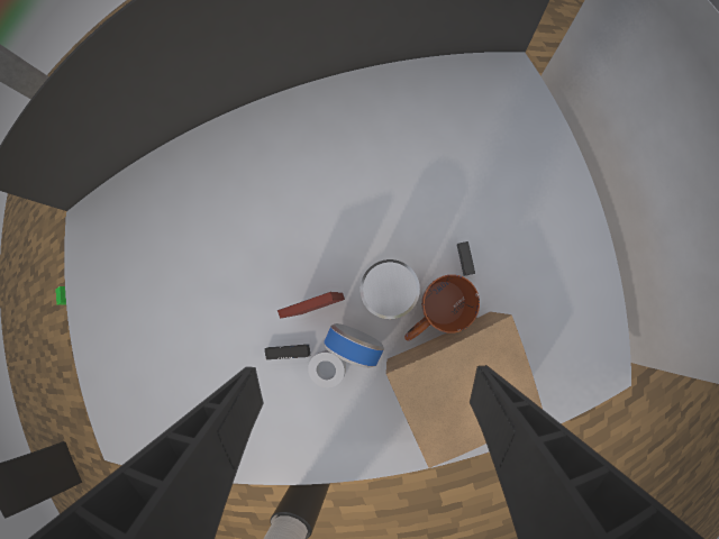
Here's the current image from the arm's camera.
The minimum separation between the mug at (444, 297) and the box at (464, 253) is 0.017m.
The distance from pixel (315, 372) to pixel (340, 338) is 0.105m.
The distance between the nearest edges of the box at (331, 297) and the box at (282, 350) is 0.050m.
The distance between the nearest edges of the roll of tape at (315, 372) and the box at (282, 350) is 0.006m.
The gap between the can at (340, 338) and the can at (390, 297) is 0.041m.
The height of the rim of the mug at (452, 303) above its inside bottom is 0.060m.
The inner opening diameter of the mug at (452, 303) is 0.078m.
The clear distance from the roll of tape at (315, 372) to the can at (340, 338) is 0.015m.
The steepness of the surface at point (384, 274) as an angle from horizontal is 0°.
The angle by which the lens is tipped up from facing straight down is 8°.
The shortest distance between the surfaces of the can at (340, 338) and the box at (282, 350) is 0.041m.
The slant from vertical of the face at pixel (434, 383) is 90°.
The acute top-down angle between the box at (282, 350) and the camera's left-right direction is 8°.
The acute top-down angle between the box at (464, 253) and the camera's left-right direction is 79°.
